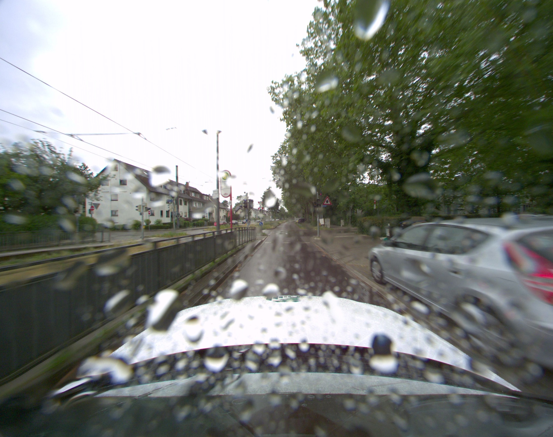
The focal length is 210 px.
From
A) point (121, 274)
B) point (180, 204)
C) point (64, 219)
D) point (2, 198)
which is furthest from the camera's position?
point (180, 204)

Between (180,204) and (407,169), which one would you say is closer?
(407,169)

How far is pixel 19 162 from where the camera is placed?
15762 mm

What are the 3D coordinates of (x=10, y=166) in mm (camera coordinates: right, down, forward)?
(-18681, -3498, 14309)

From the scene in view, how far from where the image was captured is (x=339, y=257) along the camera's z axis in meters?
7.89

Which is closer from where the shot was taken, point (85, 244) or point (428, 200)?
point (85, 244)

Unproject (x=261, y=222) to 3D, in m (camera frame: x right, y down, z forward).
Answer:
(-2.87, 0.85, 31.98)

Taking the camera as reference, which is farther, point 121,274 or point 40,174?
point 40,174

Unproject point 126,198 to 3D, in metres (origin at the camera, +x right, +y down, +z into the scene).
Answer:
(-27.21, -3.35, 36.55)

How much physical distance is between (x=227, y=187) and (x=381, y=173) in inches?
424

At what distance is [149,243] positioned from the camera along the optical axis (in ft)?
45.1

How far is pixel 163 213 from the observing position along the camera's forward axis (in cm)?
4068

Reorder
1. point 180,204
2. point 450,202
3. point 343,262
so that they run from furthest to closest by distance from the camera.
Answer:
point 180,204
point 450,202
point 343,262

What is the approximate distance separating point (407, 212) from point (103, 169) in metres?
46.5

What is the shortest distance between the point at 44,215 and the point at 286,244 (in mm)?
20039

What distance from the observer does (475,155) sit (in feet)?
48.0

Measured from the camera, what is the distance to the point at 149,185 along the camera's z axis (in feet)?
125

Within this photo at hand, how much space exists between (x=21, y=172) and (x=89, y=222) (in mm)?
6349

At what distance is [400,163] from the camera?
14.0 metres

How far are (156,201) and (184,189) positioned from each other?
457 inches

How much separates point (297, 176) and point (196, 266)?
31.1 m

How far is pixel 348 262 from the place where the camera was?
22.9ft

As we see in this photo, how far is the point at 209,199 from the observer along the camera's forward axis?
68.0 meters
